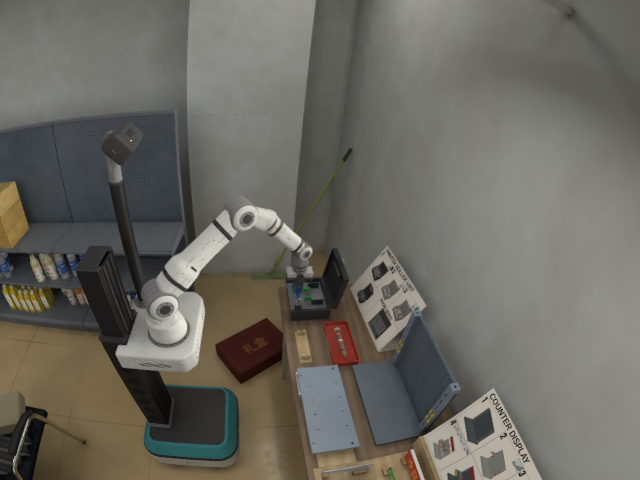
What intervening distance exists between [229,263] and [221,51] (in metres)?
1.735

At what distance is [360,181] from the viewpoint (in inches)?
87.72

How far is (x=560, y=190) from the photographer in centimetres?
68.3

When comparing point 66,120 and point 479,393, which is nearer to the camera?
point 479,393

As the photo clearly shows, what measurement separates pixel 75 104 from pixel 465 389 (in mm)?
3203

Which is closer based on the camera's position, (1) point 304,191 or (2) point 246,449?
(2) point 246,449

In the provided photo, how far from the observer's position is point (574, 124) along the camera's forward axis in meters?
0.612

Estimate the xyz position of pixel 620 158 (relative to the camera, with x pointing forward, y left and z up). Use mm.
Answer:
(494, -654, 177)

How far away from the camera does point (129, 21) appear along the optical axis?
5.944ft

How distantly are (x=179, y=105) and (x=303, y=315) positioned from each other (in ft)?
6.296

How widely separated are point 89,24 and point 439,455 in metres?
3.307

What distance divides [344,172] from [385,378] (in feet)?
5.751

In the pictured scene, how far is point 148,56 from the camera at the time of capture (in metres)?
2.010

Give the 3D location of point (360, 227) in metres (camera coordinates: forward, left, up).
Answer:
(2.247, -0.277, 0.085)

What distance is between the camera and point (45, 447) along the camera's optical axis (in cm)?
123.3

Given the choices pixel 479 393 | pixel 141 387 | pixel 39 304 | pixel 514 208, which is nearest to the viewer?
pixel 514 208

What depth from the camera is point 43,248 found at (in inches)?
63.22

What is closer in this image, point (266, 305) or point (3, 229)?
point (3, 229)

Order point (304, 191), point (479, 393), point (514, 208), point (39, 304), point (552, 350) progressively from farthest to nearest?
point (304, 191)
point (39, 304)
point (479, 393)
point (514, 208)
point (552, 350)

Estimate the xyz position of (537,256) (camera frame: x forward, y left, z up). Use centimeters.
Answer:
(77.2, -59.6, -4.5)

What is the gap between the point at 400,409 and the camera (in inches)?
43.72

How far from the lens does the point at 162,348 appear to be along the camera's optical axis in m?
1.026

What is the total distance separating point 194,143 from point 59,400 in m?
2.045
